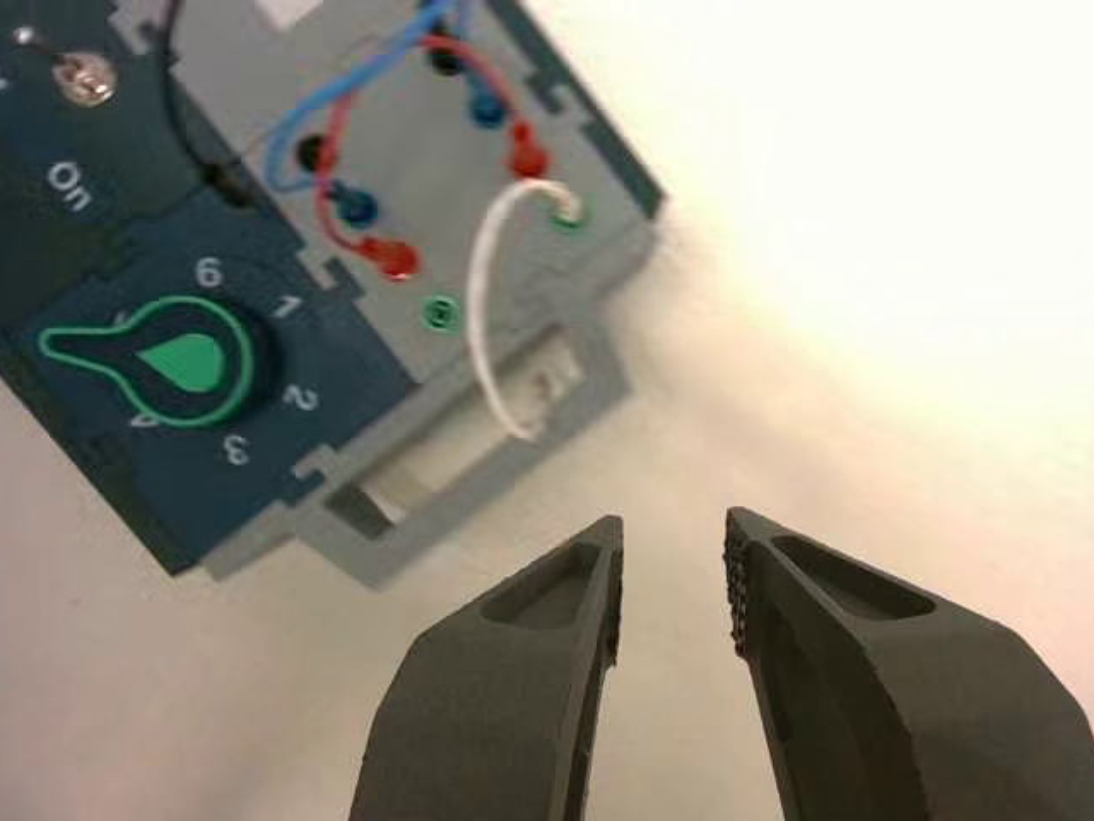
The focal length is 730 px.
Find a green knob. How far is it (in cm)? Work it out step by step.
Pixel: (171, 354)
Edges: (137, 309), (168, 425)
Apparent size = sqrt((168 - 137)^2 + (425 - 309)^2) = 120 px
Actual size: about 3.8 cm
Depth = focal length * actual size / apparent size = 730 * 3.8 / 120 = 23.1 cm
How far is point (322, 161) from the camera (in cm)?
24.8
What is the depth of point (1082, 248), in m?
0.352
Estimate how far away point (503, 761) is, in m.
0.069
